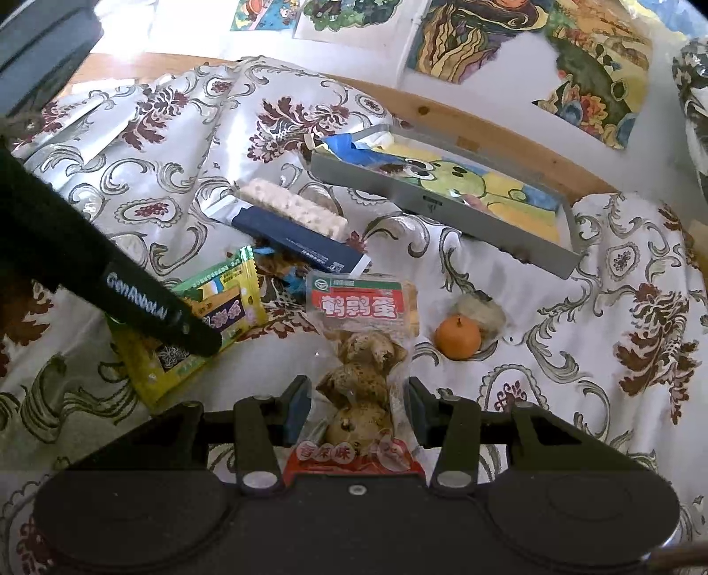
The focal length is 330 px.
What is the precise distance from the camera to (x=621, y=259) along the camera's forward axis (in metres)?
0.354

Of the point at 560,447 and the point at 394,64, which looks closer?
the point at 560,447

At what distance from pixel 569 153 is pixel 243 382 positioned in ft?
2.440

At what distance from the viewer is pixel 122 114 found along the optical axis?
282 millimetres

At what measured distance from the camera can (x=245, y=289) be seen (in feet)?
0.656

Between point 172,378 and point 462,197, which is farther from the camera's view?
point 462,197

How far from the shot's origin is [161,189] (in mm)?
318

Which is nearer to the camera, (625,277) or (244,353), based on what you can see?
(244,353)

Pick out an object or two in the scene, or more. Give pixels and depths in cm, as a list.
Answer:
- small orange (458,336): 24.9 cm

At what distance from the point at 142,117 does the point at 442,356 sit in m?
0.477

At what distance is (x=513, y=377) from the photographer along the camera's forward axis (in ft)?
0.773

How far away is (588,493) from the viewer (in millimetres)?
43

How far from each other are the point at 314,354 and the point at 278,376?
27 millimetres

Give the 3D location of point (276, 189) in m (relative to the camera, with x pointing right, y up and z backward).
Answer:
(-0.091, 0.130, -0.348)

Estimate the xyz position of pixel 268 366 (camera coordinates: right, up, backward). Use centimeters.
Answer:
(-5.4, -3.7, -19.5)

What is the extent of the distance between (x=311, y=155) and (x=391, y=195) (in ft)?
0.456

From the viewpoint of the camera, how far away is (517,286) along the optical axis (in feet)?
1.054

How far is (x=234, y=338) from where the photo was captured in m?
0.200
